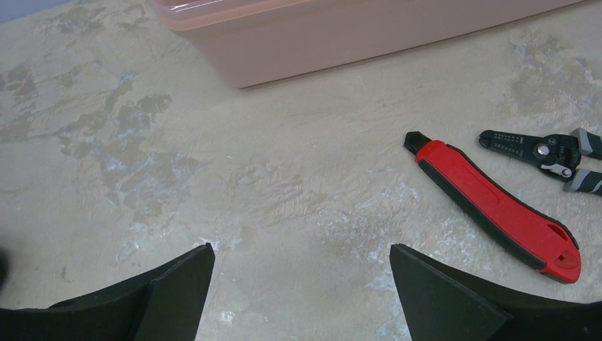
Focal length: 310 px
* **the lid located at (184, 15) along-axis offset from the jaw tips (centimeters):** 13.9
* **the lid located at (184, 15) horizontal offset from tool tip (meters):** left: 0.077
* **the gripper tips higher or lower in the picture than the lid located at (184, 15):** lower
